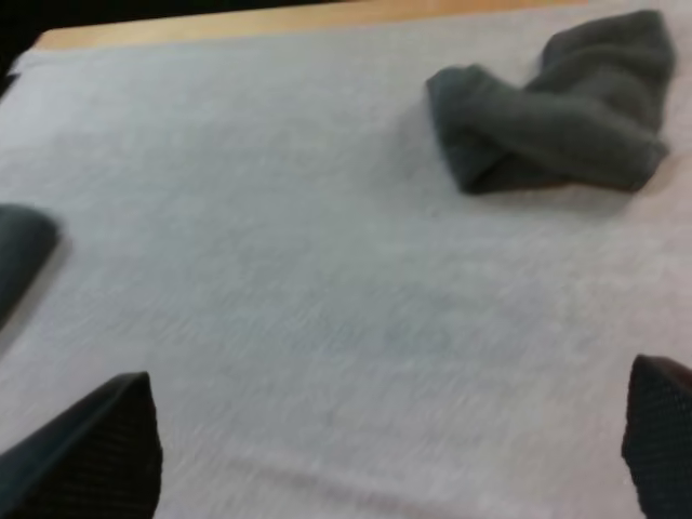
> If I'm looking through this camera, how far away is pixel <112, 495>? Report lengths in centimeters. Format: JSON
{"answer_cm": 8.8}
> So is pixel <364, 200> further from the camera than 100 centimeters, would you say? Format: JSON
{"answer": false}
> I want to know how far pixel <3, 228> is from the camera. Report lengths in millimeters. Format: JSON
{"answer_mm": 601}
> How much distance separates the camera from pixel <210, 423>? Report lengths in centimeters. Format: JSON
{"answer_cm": 46.7}
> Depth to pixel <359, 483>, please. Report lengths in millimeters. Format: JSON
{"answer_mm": 412}
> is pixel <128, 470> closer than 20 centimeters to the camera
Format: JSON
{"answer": true}
